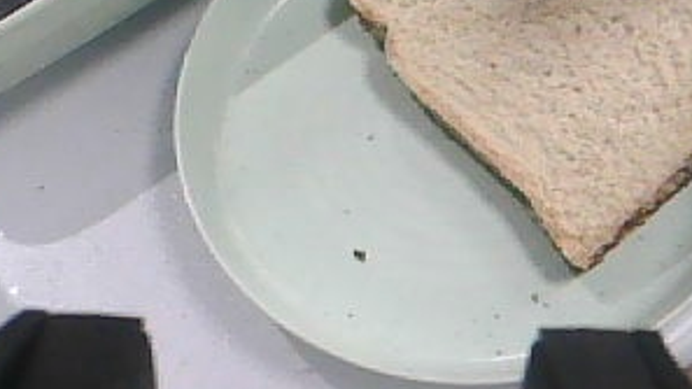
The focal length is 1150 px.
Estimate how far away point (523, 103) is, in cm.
36.0
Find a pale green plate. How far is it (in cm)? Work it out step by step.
Pixel: (339, 206)
Edges: (208, 12), (665, 317)
Size in the image = √((665 − 208)² + (317 − 12)²) = 549 px
Real size ≈ 17.6 cm
Distance from the camera = focal length × real size ÷ size in the image = 1150 × 17.6 ÷ 549 = 36.9 cm
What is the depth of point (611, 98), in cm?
35.2
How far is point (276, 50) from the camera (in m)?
0.396
